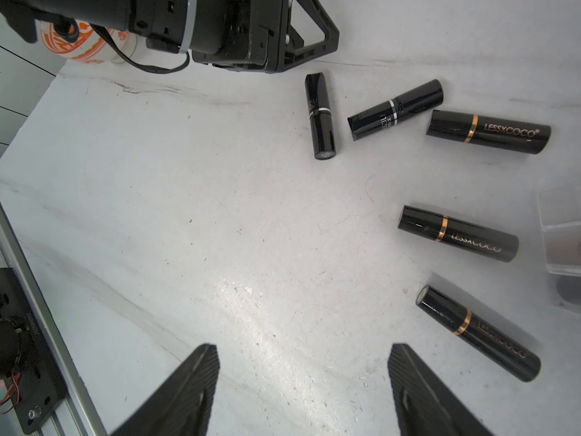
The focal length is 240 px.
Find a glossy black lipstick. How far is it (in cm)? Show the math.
Location: (488, 242)
Endpoints: (455, 246), (462, 221)
Apparent size = sqrt((462 - 455)**2 + (246 - 221)**2) = 26 px
Physical size ~ 1.8 cm
Distance = focal length * physical size / apparent size = 240 * 1.8 / 26 = 16.6 cm
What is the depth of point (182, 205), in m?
0.28
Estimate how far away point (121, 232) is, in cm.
29.9
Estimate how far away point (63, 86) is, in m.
0.37
